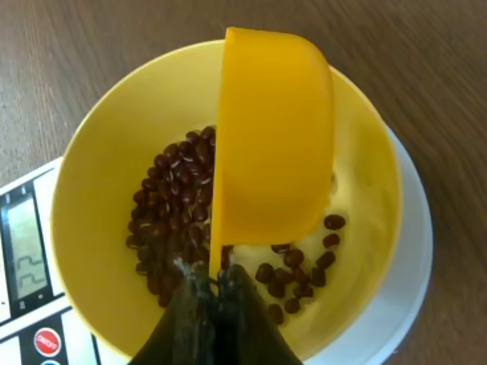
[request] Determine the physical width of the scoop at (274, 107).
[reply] Probably around 2.9 centimetres.
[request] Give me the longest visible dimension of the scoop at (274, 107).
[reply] close to 5.7 centimetres
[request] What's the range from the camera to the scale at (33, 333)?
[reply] Around 19.8 centimetres.
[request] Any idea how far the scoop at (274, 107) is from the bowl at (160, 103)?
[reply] It's about 8.4 centimetres.
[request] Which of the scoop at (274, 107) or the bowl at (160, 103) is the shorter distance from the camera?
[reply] The scoop is closer to the camera.
